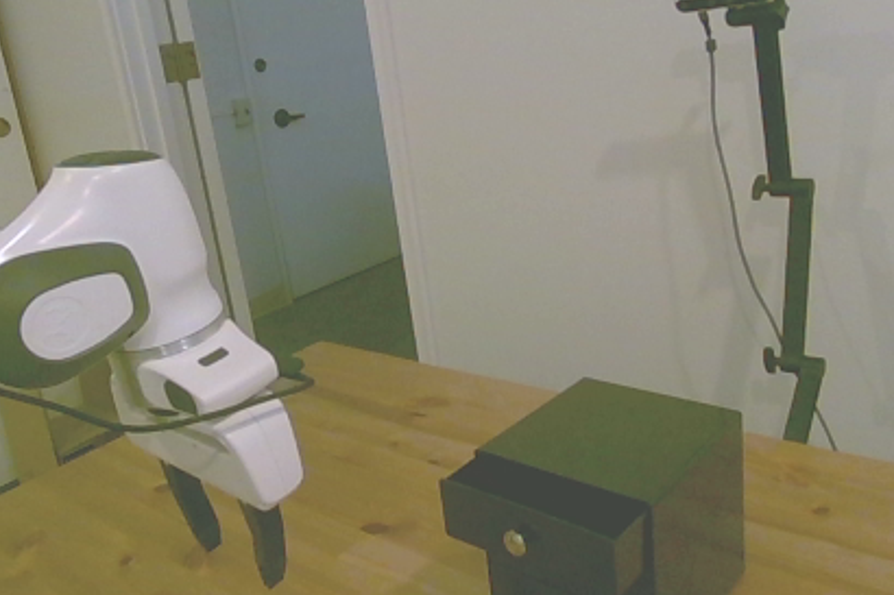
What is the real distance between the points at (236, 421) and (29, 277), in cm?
16.2
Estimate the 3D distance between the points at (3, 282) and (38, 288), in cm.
1.9
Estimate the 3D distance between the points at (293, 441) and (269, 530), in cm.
9.3
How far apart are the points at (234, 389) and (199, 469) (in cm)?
10.7
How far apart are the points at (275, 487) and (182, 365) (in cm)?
10.6
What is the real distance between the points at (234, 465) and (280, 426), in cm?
4.4
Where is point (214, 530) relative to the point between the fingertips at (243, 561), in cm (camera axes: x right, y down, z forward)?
-3.0, -1.7, 2.4
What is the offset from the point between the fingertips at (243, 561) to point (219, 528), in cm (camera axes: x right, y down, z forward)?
-2.7, -1.8, 2.7
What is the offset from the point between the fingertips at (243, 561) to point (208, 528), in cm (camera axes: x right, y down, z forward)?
-3.4, -2.0, 1.9
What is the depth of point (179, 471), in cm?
69.7
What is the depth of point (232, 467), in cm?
60.6
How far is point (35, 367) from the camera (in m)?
0.512
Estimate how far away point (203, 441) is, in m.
0.622
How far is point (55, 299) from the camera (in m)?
0.512
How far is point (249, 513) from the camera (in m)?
0.633
